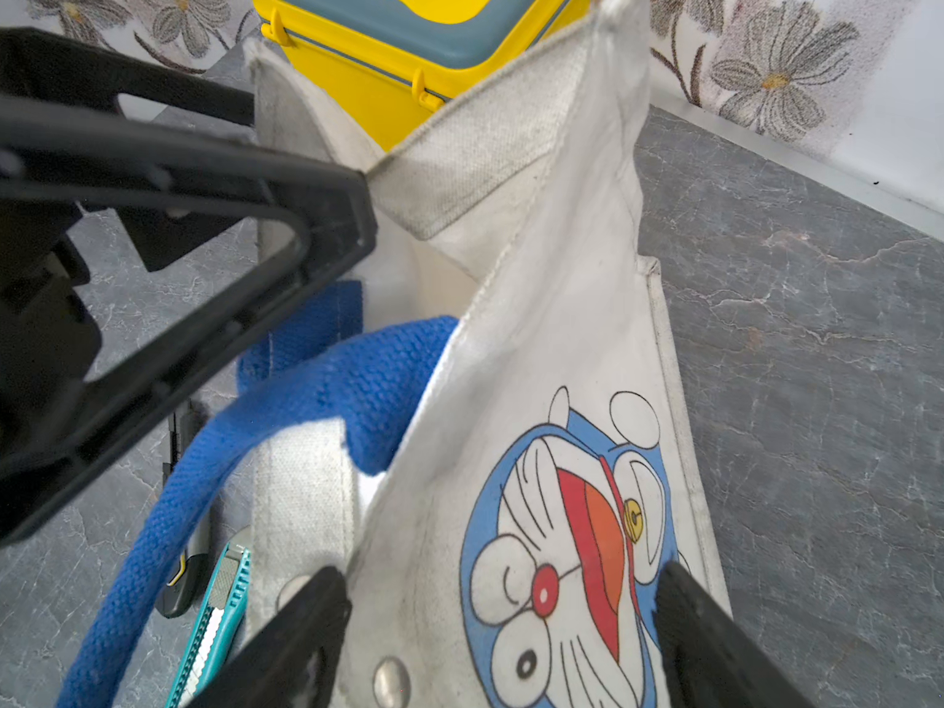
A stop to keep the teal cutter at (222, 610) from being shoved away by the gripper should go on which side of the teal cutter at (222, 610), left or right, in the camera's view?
left
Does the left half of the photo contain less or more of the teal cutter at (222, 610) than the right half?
more
